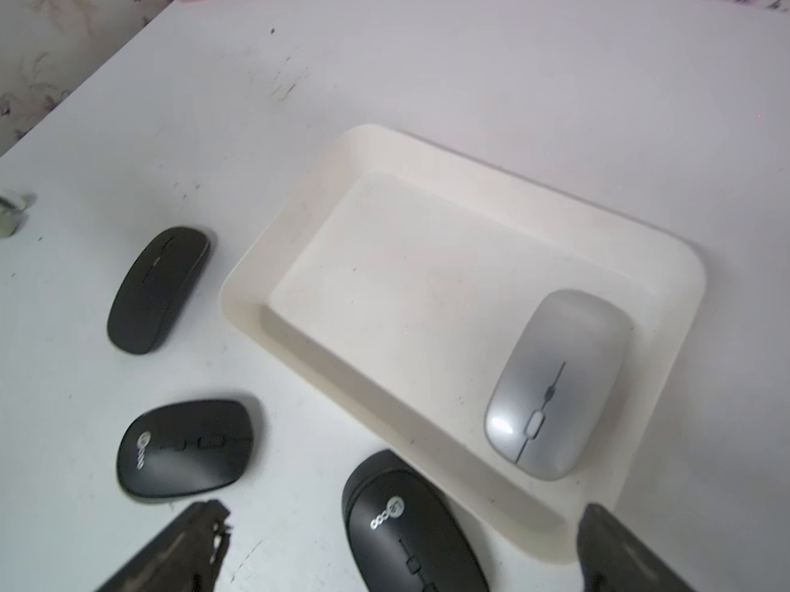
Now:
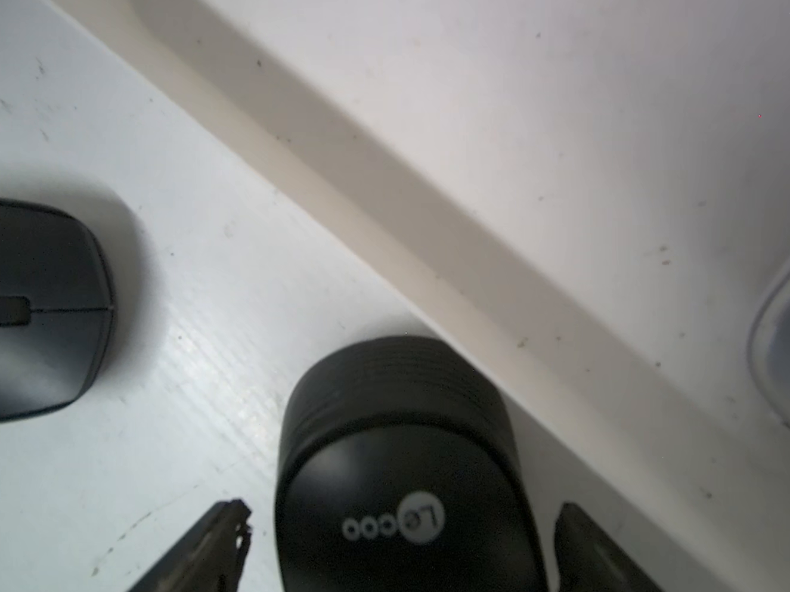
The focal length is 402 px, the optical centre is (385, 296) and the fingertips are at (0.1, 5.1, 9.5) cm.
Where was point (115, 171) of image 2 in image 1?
[254, 384]
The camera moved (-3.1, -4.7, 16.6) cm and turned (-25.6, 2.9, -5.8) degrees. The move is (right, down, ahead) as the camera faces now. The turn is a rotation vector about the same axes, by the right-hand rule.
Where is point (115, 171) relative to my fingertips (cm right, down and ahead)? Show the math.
In image 1: (254, 384)
Lens distortion: small
Corrected for the turn = (254, 384) rotated by (25.6, -2.9, 5.8) degrees = (230, 186)
Disparity in x = 230 - 115 = 115 px
Pixels from centre = 230 - 385 = -155 px
Depth = (focal length * move right - pixels from centre * move ahead) / disparity = (402 * (-3.1) - (-155) * 16.6) / 115 = (-1246.2 - (-2573)) / 115 = 1326.8 / 115 = 11.5 cm
Right of the camera ≈ -7.7 cm
Down from the camera ≈ -3.3 cm
Offset = (right, down, depth) - fingertips = (-7.7, -3.3, 11.5) - (0.1, 5.1, 9.5) = (-7.8, -8.4, 2.0) cm
Between the fingers? no
